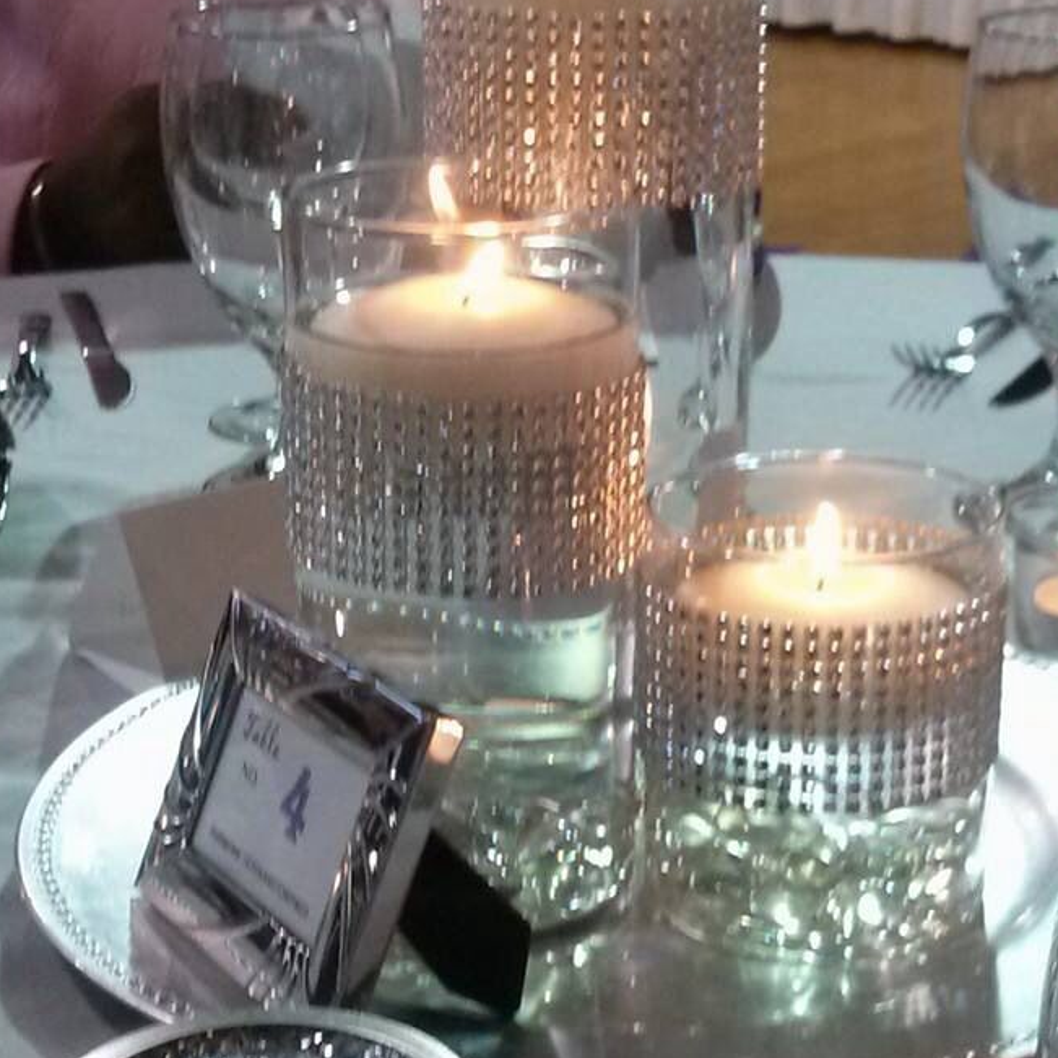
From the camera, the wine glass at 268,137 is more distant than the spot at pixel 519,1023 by 36.9 cm.
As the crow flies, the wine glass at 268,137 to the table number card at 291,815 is 42.0 cm.
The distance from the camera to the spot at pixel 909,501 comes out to 87.3 cm.
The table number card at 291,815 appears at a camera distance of 78.0 cm.
